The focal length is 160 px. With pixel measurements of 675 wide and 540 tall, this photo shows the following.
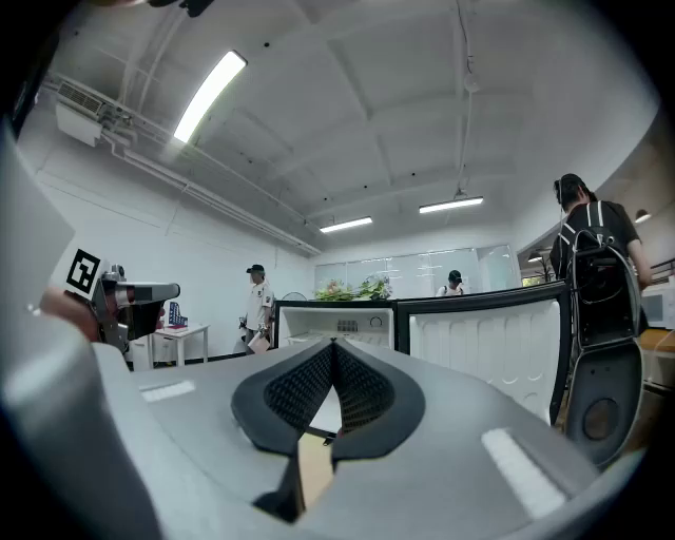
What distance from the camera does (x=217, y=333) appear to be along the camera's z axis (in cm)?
249.5

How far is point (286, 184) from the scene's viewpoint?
352.2cm

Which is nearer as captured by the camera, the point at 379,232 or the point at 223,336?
the point at 223,336

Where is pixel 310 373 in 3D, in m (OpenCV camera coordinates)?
(-0.016, 0.062, 0.081)

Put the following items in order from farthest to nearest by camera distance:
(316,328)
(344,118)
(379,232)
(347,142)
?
(379,232)
(347,142)
(344,118)
(316,328)

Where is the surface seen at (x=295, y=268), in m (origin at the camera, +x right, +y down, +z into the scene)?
(-1.268, 0.058, 4.741)

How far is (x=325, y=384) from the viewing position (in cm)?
9.3

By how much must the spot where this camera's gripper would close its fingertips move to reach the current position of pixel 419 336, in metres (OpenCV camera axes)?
(0.196, 0.111, 0.222)

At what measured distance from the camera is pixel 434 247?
4.022 meters

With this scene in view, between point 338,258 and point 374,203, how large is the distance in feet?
6.723

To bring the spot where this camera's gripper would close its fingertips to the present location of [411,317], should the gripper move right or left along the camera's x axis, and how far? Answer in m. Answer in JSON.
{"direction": "right", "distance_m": 0.182}

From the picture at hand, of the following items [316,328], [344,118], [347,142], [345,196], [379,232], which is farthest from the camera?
[379,232]

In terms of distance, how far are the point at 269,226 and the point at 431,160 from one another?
383.2 cm

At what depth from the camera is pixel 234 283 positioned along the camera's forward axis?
9.906ft

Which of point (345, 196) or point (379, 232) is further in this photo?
point (379, 232)

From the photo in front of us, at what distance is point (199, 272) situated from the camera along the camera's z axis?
2398mm

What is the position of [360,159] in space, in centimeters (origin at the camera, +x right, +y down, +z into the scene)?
(45.8, -217.1, 287.1)

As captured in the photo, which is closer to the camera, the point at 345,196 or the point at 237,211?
the point at 237,211

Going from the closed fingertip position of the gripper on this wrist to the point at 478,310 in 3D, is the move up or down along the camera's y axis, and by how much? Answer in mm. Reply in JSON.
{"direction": "down", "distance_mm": 41}

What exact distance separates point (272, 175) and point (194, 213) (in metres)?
1.834

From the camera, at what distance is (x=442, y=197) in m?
3.535

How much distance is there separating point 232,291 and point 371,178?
3933 millimetres

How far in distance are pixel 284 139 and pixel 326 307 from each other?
3.250 metres

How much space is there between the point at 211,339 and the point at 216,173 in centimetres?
324.6

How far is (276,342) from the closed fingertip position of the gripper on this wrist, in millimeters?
508

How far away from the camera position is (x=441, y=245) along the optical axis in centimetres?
394.1

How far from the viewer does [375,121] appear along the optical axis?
6.726 ft
